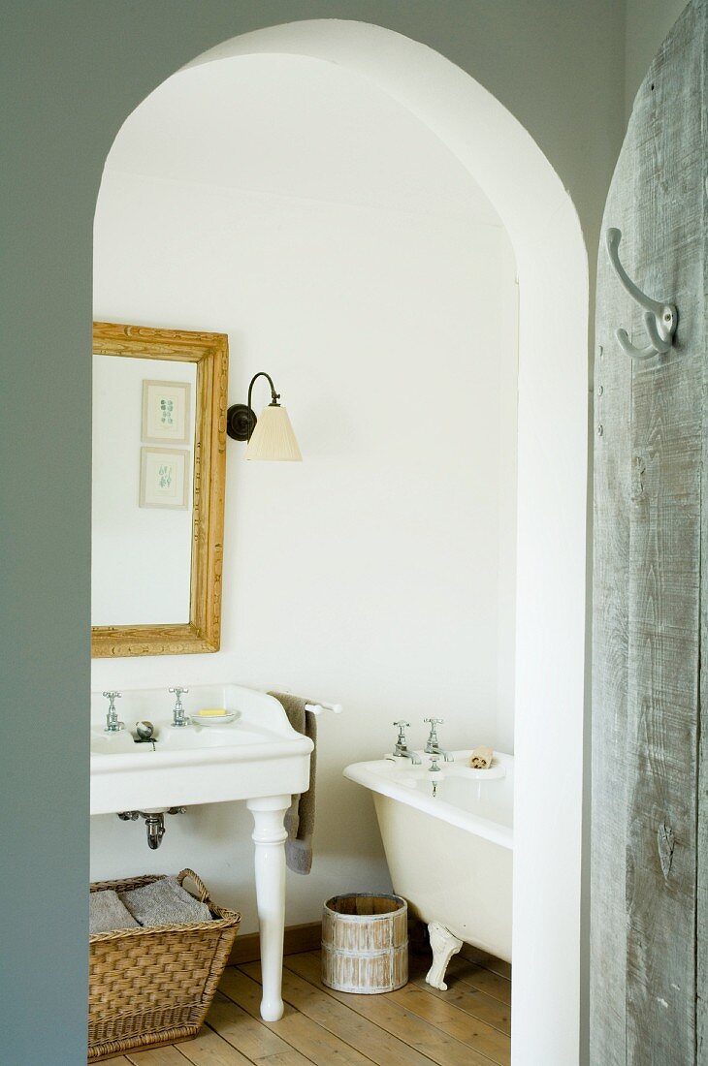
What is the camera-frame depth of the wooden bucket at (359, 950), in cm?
341.0
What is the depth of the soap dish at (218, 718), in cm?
343.2
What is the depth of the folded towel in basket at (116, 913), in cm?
306.8
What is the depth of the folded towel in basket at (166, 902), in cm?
319.9
